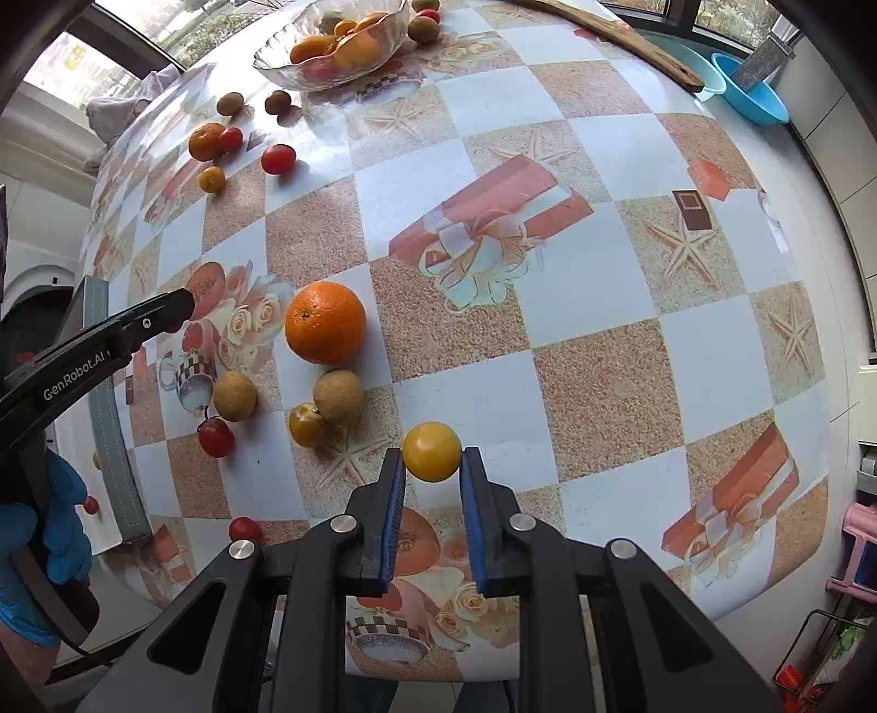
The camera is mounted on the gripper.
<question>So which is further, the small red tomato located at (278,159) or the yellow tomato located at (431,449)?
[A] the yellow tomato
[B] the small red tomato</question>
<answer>B</answer>
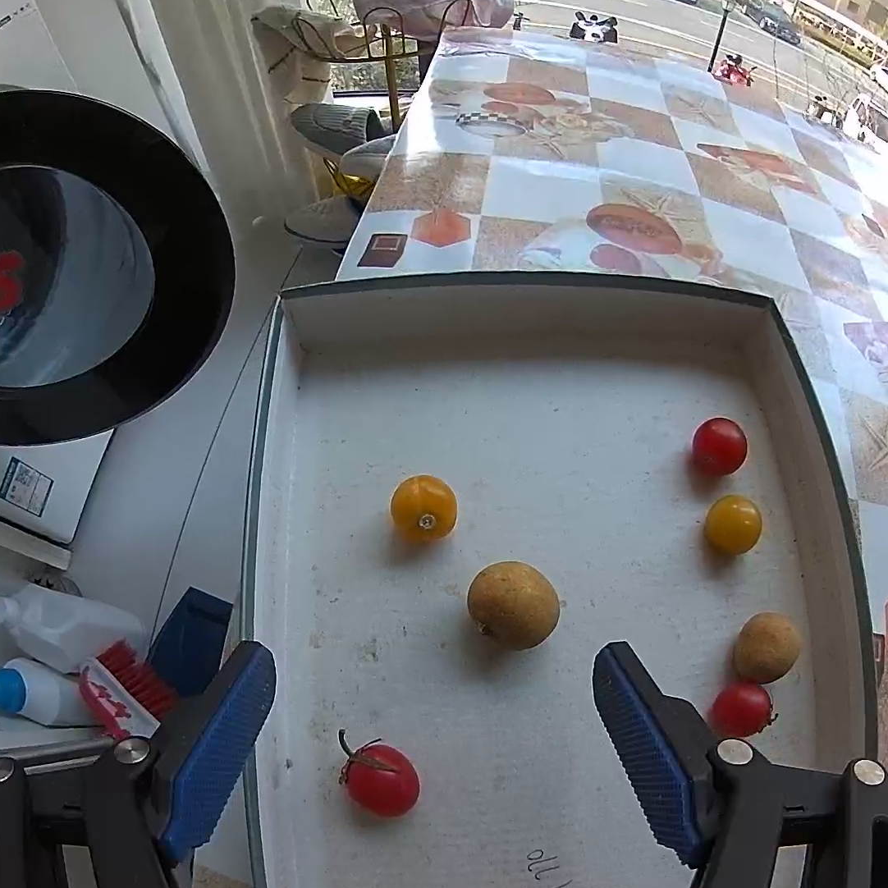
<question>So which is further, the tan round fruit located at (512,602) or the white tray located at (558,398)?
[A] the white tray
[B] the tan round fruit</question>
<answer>A</answer>
